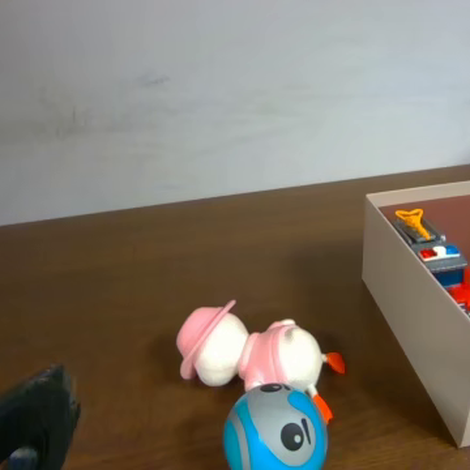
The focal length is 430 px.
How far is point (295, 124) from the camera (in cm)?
60.4
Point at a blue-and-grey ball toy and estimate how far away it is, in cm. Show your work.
Pixel: (274, 426)
Endpoints: (225, 426), (325, 426)
Apparent size = 325 - 225 = 100 px
True size ≈ 5.5 cm
Depth = focal length · true size / apparent size = 430 · 5.5 / 100 = 23.6 cm
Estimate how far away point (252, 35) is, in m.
0.540
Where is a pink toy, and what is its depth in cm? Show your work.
Pixel: (274, 357)
Endpoints: (180, 330), (319, 372)
Apparent size = √((319 - 180)² + (372 - 330)²) = 145 px
True size ≈ 10.2 cm
Depth = focal length · true size / apparent size = 430 · 10.2 / 145 = 30.2 cm
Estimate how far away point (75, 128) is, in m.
0.553
